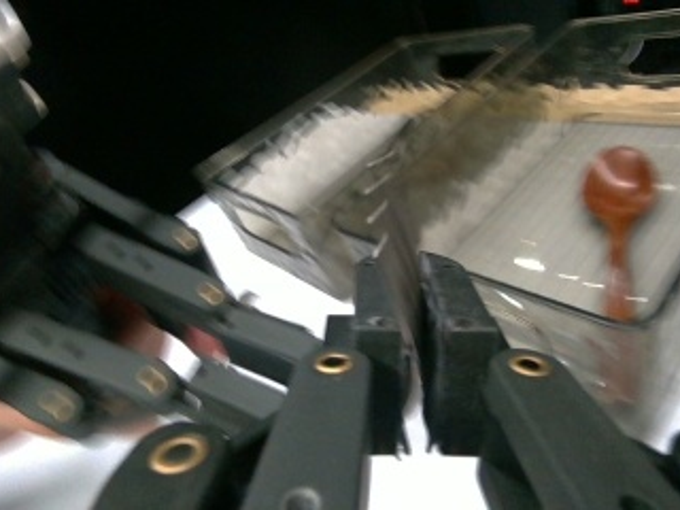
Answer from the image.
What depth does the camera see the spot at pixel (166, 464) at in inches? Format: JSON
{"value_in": 2.1}
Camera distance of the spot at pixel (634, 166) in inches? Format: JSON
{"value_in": 10.5}
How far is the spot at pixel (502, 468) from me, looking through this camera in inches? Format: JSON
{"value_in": 2.6}
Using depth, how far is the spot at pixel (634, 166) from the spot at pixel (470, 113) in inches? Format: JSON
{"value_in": 4.0}
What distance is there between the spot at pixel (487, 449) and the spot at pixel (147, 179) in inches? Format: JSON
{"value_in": 22.9}
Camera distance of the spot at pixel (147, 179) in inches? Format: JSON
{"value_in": 22.7}
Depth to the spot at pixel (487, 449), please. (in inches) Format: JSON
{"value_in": 2.8}
